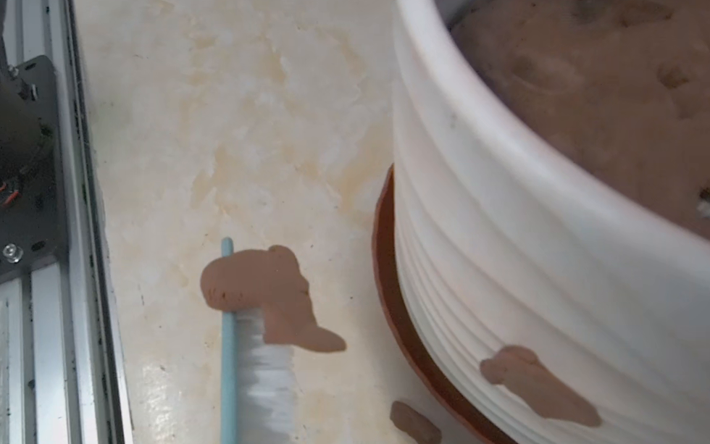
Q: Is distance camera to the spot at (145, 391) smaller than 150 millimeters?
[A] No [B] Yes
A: [A] No
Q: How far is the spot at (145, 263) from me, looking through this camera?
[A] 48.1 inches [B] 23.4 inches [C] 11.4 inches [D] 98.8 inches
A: [C] 11.4 inches
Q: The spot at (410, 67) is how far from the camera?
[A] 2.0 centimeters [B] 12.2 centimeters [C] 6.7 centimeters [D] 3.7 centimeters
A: [B] 12.2 centimeters
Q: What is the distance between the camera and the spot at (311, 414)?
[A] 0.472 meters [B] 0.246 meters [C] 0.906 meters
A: [B] 0.246 meters
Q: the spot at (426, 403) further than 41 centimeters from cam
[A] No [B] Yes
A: [A] No
